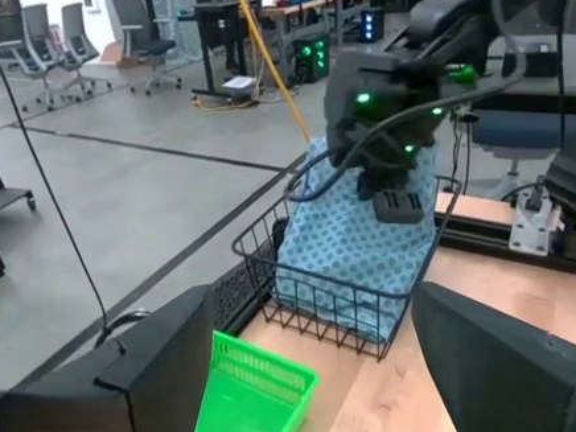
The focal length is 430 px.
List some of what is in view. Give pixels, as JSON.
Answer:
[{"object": "black wire basket", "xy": [304, 301]}]

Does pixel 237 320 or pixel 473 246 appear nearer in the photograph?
pixel 237 320

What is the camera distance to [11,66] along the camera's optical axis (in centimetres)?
486.3

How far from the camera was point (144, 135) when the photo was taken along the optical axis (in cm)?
390.1

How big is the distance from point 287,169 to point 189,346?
9.604 feet

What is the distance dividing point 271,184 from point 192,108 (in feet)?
6.861

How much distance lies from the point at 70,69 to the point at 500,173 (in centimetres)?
501.9

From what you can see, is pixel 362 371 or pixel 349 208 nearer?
pixel 362 371

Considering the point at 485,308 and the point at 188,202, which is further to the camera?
the point at 188,202

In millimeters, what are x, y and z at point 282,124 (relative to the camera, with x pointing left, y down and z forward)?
(55, -800, 3780)

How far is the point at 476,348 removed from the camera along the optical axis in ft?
0.260

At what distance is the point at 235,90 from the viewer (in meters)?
4.431

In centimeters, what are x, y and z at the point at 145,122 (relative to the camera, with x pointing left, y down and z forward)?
(140.9, -92.8, 420.8)

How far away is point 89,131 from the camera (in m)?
4.122

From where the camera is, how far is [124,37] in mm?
5125

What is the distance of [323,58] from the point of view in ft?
16.122

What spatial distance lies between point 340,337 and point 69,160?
11.759 feet

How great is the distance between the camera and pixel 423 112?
429 millimetres
